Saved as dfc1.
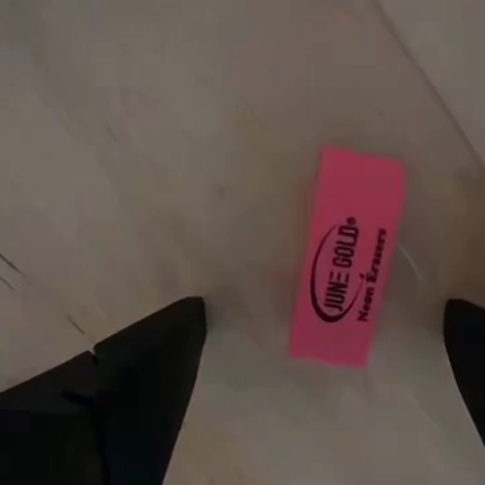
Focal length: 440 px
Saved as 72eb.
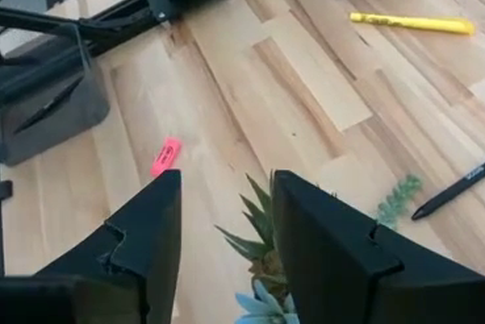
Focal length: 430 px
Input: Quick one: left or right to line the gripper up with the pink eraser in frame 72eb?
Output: left
